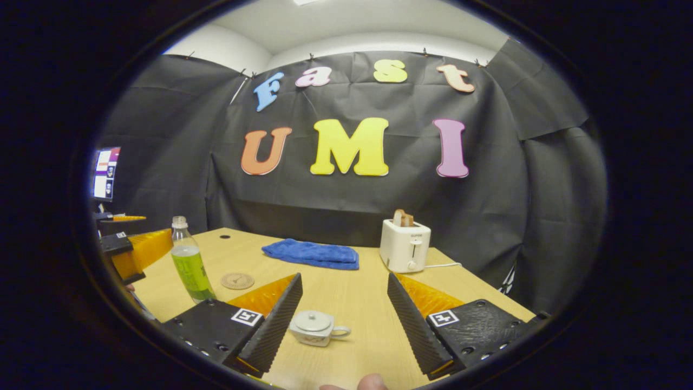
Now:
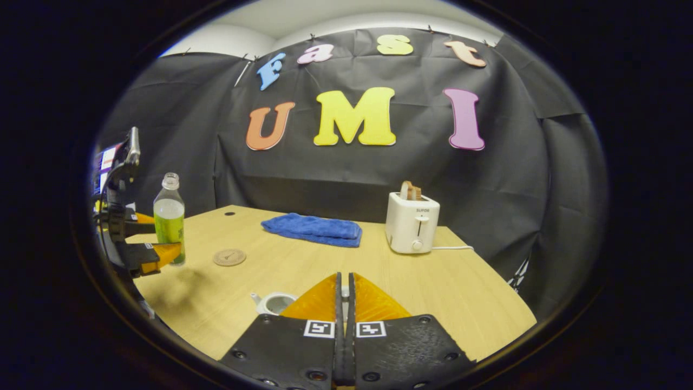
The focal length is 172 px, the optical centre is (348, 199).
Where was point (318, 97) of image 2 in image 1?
[315, 125]
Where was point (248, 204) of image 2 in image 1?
[241, 227]
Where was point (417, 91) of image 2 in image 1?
[409, 121]
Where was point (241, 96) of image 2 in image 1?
[237, 115]
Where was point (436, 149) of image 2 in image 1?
[425, 179]
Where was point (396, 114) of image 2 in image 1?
[388, 145]
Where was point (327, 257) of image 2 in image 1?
[332, 280]
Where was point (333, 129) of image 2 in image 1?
[330, 158]
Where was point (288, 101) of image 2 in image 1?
[285, 126]
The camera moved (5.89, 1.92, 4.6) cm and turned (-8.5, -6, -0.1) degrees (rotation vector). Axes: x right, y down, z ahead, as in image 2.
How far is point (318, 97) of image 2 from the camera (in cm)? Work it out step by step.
In image 1: (315, 125)
Lens distortion: too large to triangulate
Depth by eye ≈ 69.0 cm
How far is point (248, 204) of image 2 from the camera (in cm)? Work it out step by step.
In image 1: (241, 227)
Lens distortion: too large to triangulate
Depth by eye ≈ 89.8 cm
